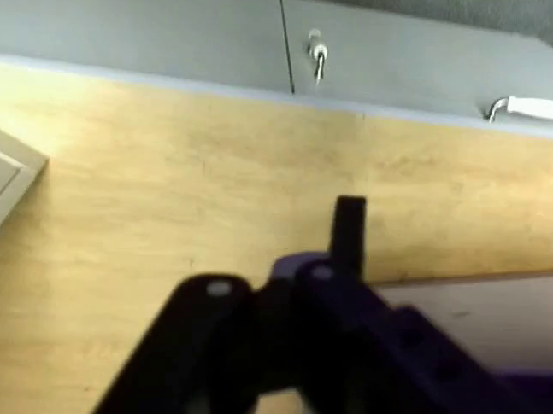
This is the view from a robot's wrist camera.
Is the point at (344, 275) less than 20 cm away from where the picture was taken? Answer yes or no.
Yes.
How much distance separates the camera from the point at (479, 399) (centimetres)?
Roughly 7.8 cm.
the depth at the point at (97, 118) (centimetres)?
Roughly 64.1 cm.
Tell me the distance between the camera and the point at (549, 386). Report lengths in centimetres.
Roughly 9.3 cm.
